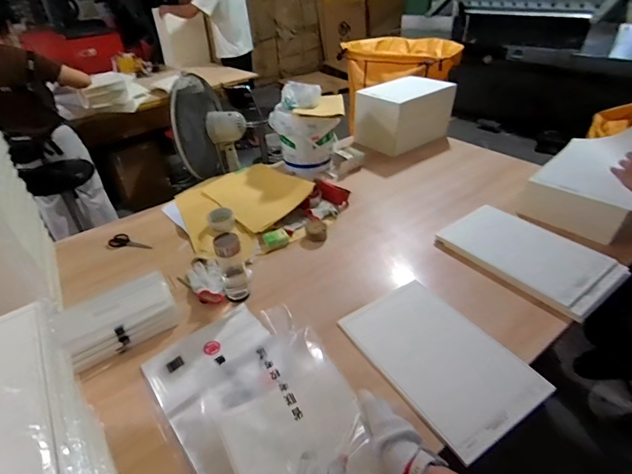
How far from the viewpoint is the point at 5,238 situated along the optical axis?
76.6cm

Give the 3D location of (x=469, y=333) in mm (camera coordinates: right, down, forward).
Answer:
(342, 217, 823)

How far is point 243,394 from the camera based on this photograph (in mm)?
736

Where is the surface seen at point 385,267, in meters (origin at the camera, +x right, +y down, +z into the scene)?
(0.207, 0.092, 1.091)

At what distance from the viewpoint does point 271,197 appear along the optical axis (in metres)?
1.250

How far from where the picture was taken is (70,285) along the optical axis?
103.2 centimetres

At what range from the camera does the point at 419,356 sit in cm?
82.5

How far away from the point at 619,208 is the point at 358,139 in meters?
1.024

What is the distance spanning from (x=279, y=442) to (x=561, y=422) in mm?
1293

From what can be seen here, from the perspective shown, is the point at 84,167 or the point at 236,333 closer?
the point at 236,333

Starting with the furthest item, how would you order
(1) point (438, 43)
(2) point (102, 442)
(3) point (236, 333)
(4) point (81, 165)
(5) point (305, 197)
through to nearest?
(1) point (438, 43)
(4) point (81, 165)
(5) point (305, 197)
(3) point (236, 333)
(2) point (102, 442)

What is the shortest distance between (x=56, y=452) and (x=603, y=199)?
4.333ft

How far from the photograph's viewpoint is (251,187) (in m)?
1.348

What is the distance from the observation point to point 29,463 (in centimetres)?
33.0

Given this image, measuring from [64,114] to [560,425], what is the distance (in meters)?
2.999

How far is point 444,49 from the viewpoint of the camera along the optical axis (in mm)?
2318

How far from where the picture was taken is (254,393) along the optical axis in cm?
74.0

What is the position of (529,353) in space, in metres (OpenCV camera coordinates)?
(0.552, 0.302, 0.964)

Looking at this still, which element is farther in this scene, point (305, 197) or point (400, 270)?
point (305, 197)

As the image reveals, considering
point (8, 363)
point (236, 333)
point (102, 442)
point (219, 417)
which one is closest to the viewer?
point (8, 363)

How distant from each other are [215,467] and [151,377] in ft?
0.875

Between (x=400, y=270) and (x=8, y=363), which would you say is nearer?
(x=8, y=363)

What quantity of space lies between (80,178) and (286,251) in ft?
5.046
